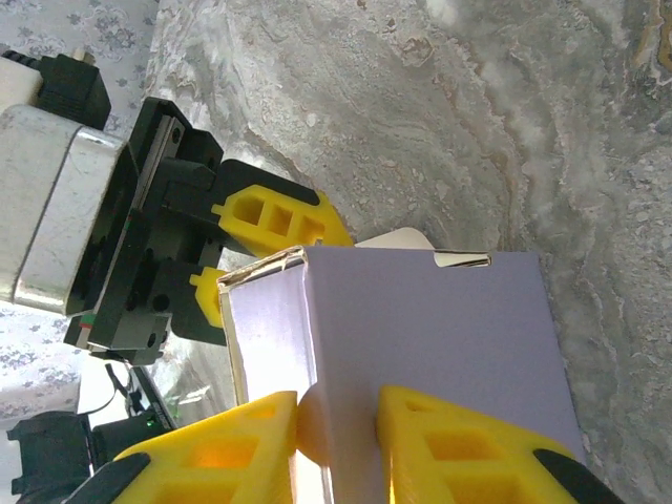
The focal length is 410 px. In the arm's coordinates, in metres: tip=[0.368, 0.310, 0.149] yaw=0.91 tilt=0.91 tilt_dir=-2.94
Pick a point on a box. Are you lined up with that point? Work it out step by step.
Box: at (332, 324)
Going straight down, the gripper lands at: (342, 407)
Gap right in the picture ≈ -0.001 m
Gap up in the picture ≈ 0.019 m
Picture right, in the arm's axes = (cos(yaw), sin(yaw)) = (cos(0.91), sin(0.91)) = (0.614, 0.790)
Picture up, in the arm's axes = (-sin(yaw), cos(yaw)) = (-0.790, 0.614)
Move = gap right × picture right + gap up × picture up = -0.001 × (0.614, 0.790) + 0.019 × (-0.790, 0.614) = (-0.016, 0.011) m
Goal = tip + move = (0.368, 0.310) + (-0.016, 0.011) = (0.352, 0.321) m
Distance to move = √((-0.016)² + 0.011²) = 0.019 m
Lined up (within 0.02 m)? 0.019 < 0.02, so yes
